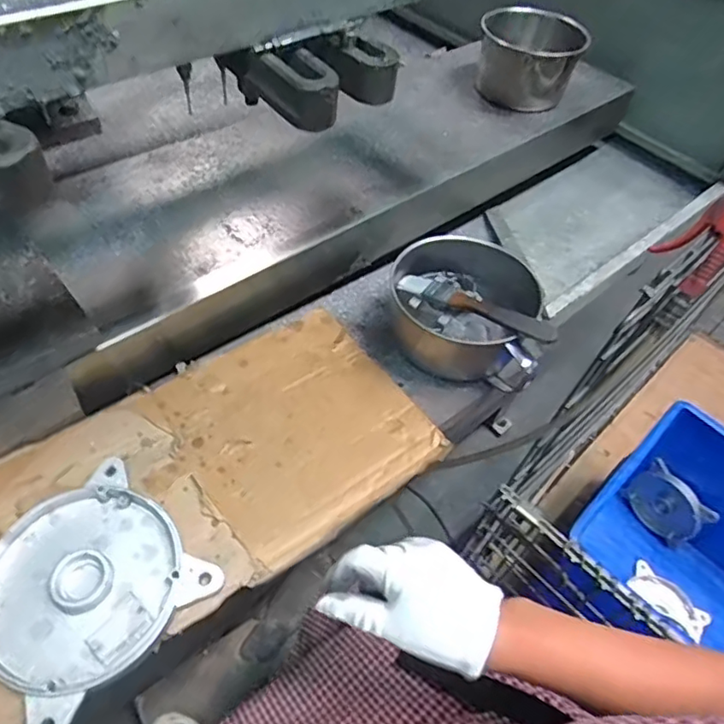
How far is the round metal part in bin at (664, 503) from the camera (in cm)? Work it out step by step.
Edges: (635, 476), (696, 535)
True size ≈ 17.1 cm
Size in the image = √((696 − 635)² + (535 − 476)²) = 85 px
Focal length ≈ 580 px
Depth = focal length × true size / size in the image = 580 × 17.1 / 85 = 116.7 cm
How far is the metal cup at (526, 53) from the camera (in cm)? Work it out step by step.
Edges: (481, 42), (590, 42)
True size ≈ 16.3 cm
Size in the image = 590 − 481 = 109 px
Depth = focal length × true size / size in the image = 580 × 16.3 / 109 = 86.7 cm
